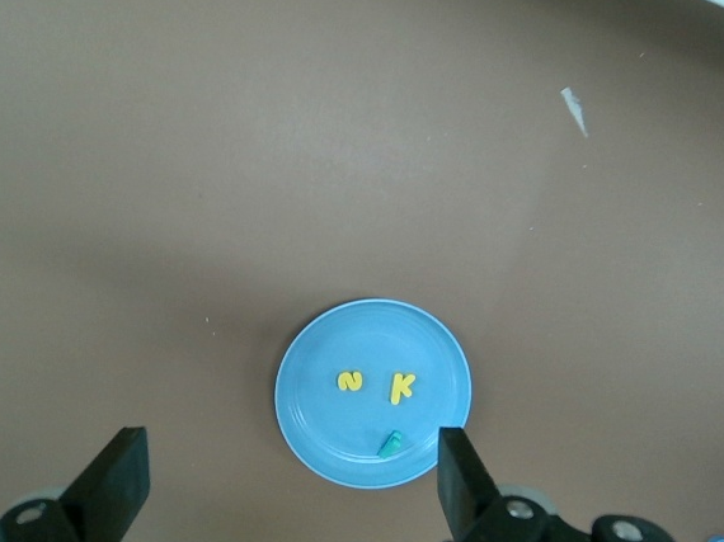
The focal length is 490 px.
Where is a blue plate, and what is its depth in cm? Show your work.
Position in the image: (362, 420)
Edge pixels: (314, 470), (429, 315)
Span in the image = sqrt((429 - 314)^2 + (470 - 315)^2) = 193 px
Real span: about 19.7 cm
Depth = focal length * real span / span in the image = 490 * 19.7 / 193 = 50.0 cm
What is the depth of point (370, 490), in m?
0.529
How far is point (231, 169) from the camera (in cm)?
49.1
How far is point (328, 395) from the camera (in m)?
0.511
